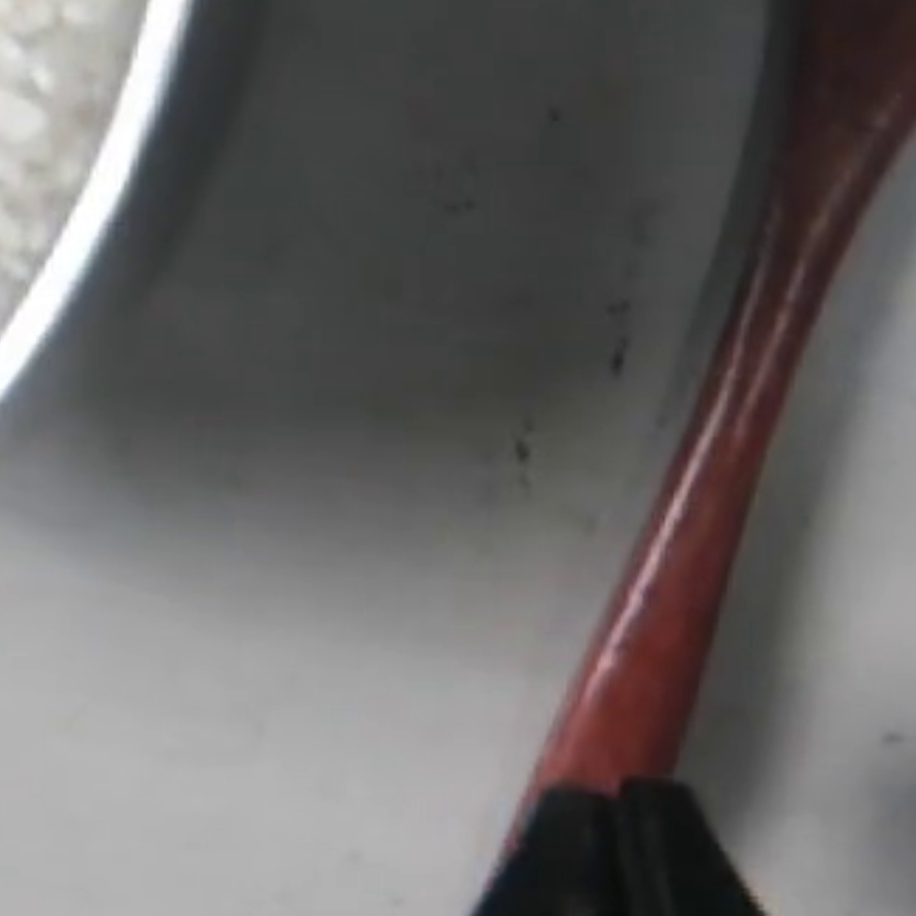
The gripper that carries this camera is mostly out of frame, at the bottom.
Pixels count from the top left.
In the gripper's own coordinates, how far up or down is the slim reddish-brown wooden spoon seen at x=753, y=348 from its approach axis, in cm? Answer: 3.9 cm up.
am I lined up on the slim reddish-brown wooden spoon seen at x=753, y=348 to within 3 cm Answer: No.
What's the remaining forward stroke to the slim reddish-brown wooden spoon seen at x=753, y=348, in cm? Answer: 3.2 cm.
